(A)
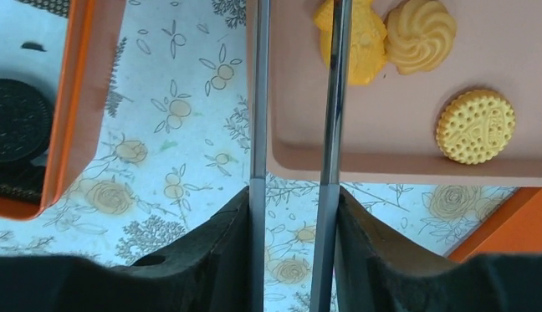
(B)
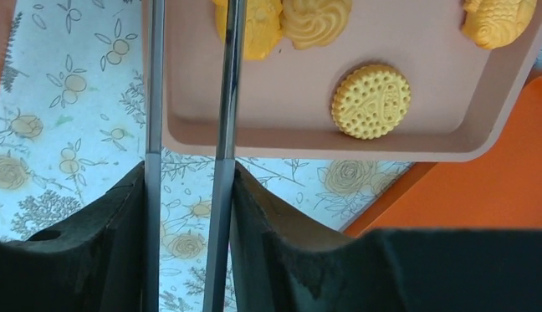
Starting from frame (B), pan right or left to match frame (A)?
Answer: left
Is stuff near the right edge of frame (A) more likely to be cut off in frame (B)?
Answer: no
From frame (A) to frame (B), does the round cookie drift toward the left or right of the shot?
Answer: left
